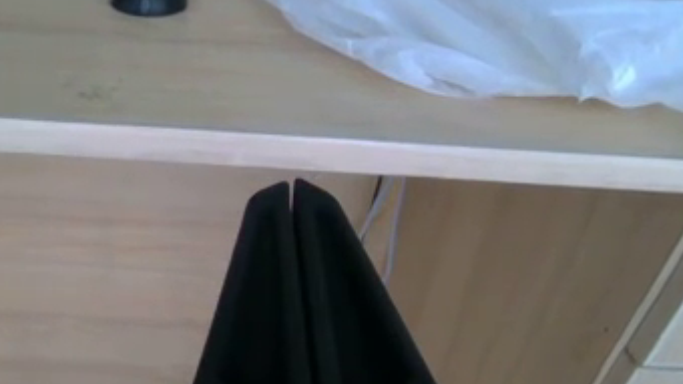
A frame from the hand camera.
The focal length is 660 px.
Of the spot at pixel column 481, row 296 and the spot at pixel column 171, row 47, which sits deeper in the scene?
The spot at pixel column 481, row 296.
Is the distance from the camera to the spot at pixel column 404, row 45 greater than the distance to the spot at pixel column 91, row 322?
No.
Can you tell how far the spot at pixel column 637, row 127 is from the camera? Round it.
14 in.
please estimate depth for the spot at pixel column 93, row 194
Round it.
34 in.
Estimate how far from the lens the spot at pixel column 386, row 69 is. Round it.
14 in.
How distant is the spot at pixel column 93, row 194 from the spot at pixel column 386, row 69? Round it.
24 in.
